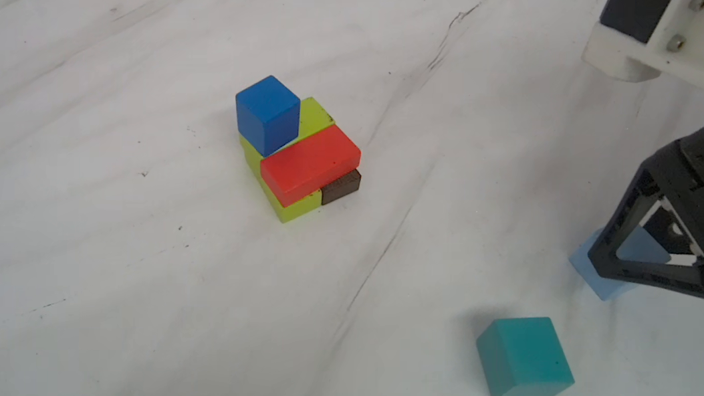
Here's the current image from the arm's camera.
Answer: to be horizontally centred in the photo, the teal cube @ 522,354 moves left.
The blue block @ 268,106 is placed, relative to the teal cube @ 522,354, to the left in this shot.
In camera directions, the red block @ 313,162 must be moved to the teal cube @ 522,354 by 9.8 cm right, 9.0 cm down and 7.0 cm back.
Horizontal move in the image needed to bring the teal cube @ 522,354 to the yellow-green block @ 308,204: left.
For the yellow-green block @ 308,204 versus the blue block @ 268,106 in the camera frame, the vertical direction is down.
